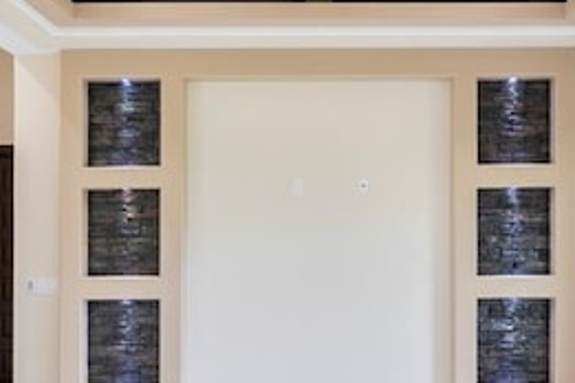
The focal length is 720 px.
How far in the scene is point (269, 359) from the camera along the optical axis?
16.7 feet

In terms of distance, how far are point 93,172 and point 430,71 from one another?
8.15ft

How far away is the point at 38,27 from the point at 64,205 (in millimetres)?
1220

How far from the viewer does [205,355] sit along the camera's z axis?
5135mm

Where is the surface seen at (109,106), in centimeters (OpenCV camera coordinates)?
(-128, -60, 526)

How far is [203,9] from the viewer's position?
187 inches

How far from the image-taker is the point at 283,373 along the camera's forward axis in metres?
5.09

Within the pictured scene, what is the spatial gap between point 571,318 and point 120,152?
3.41 m

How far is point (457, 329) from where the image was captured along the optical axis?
493cm

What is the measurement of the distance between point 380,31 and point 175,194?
5.90ft

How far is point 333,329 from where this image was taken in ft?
16.7

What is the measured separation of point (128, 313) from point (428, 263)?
7.13 ft

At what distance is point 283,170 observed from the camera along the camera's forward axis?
5175 mm

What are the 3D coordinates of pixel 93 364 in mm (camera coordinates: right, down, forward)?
(-1374, 1239, 5116)

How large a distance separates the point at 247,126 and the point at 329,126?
0.59m

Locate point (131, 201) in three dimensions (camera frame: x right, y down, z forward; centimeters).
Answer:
(-111, 8, 520)

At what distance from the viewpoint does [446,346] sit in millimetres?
5003

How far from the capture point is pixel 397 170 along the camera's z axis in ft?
16.8
